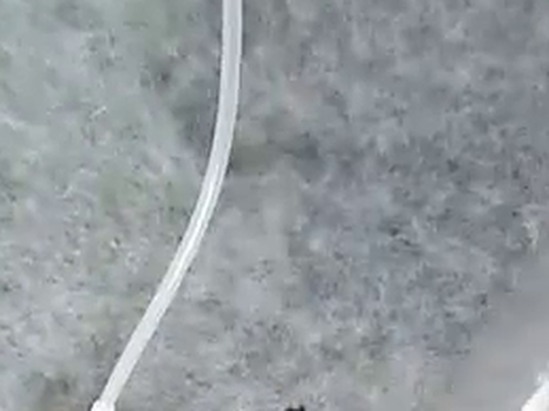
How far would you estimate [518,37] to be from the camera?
165mm

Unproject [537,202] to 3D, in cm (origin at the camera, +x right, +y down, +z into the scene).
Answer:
(4.7, -0.1, 17.0)

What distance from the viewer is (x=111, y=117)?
18.6cm

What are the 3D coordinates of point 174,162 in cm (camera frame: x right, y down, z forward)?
(-1.8, -0.8, 18.4)

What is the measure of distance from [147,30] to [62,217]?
0.131 feet

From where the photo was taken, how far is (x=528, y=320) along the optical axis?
17.5cm

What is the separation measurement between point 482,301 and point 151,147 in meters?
0.068

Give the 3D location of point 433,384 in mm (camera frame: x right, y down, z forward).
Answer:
(31, 35, 182)

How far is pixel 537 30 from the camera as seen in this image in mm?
164

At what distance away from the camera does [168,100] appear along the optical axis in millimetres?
182

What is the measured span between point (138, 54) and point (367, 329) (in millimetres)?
66

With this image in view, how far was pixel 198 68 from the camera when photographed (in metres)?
0.179

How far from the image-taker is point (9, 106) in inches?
7.51

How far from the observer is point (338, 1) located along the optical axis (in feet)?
0.560

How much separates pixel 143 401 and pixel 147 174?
4.7 centimetres

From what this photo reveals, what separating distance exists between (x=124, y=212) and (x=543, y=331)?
83 mm

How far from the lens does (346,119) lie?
175 mm
